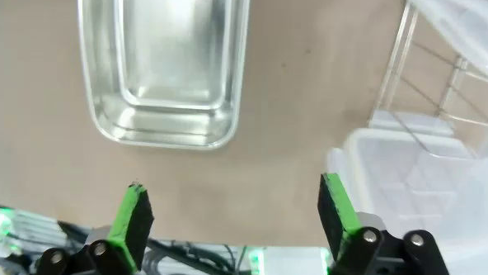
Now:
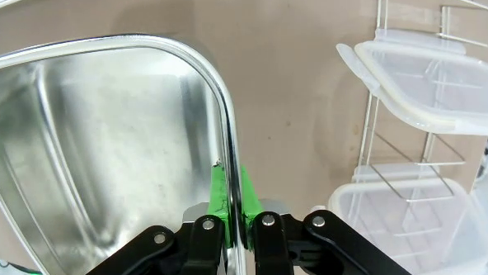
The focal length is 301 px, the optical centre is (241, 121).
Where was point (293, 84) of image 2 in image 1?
[320, 7]
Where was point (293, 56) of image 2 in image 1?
out of view
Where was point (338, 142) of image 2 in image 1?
[358, 81]
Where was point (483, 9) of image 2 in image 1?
out of view
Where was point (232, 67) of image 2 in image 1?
out of view
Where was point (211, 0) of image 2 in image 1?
out of view
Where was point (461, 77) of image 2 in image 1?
out of view
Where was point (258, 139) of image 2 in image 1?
[271, 65]
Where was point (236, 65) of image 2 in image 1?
out of view
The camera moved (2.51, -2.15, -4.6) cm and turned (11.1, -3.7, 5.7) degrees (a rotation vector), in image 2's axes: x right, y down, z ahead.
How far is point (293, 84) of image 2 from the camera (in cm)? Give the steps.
Match in image 1: (320, 7)
Lens distortion: too large to triangulate
Depth by eye ≈ 30.8 cm
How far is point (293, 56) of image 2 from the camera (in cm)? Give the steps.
Match in image 1: out of view, so can't triangulate
Depth by eye ≈ 29.9 cm
